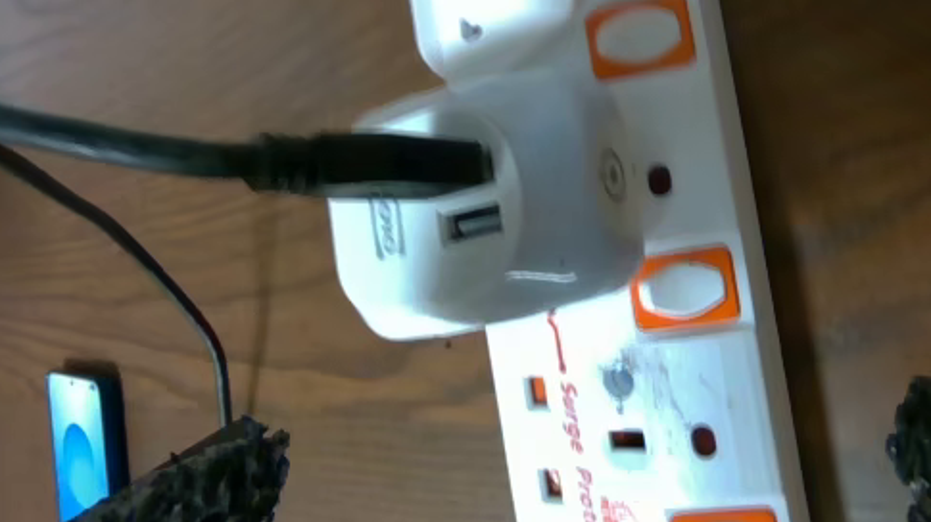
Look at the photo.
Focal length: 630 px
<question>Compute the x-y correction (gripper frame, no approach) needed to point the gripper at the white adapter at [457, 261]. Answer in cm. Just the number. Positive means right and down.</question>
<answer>(-1.9, -1.7)</answer>
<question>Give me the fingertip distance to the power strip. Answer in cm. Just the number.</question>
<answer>5.1</answer>
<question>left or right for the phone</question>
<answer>left</answer>
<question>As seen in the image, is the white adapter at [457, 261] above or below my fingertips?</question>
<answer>above</answer>
